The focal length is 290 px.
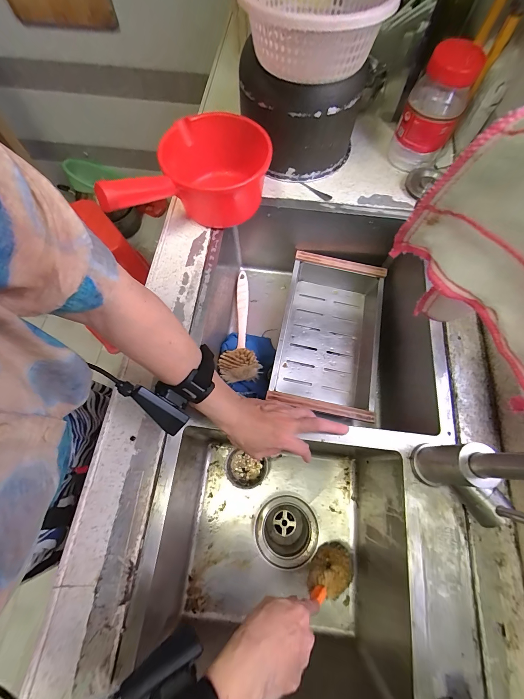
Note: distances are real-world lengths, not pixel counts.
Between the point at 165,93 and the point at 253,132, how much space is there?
2.730 ft

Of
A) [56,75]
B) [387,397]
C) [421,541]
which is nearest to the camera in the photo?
[421,541]

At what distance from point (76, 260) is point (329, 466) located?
0.523m

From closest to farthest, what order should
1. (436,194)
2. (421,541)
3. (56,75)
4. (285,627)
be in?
(436,194) → (285,627) → (421,541) → (56,75)

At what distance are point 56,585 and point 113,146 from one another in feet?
5.266

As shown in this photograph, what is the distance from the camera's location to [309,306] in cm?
68.5

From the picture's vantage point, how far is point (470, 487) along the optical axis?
32.1 cm

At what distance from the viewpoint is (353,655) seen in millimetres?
433

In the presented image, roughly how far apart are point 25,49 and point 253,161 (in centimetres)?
111.7

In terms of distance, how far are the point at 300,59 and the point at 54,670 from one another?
761mm

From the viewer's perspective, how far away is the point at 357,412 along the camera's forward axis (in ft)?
1.732

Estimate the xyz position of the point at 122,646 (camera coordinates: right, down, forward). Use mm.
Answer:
(-154, 329, 320)

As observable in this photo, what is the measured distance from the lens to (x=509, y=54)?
43.0 cm

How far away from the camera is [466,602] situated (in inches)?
13.35

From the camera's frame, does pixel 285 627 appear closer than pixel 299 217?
Yes

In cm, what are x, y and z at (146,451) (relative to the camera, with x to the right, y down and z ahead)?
(-15.6, 13.8, 39.0)

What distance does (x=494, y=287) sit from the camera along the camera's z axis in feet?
0.569

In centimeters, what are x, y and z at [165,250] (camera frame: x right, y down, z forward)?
(-16.7, -17.3, 50.3)

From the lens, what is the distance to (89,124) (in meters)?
1.273

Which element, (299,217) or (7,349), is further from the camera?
(299,217)

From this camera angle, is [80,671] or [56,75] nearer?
[80,671]

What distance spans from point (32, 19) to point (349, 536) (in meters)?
1.642

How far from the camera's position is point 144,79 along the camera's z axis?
3.311 ft
